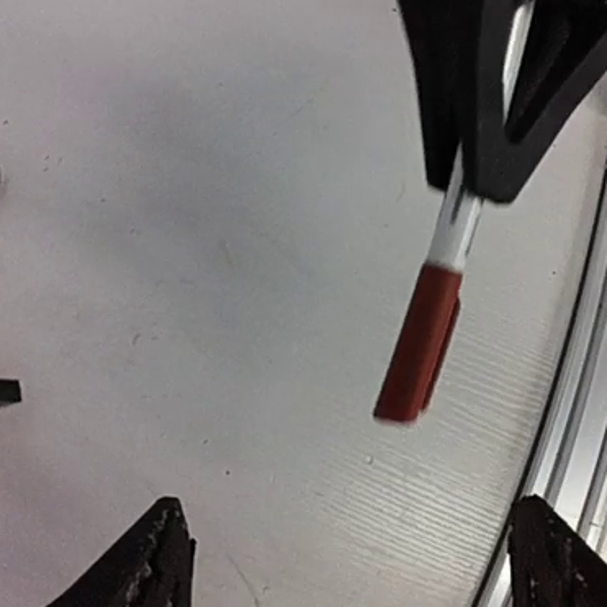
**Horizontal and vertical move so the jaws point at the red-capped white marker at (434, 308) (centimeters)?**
2.0 centimeters right, 1.1 centimeters up

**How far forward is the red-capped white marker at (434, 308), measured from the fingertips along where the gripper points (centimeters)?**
5.8 centimeters

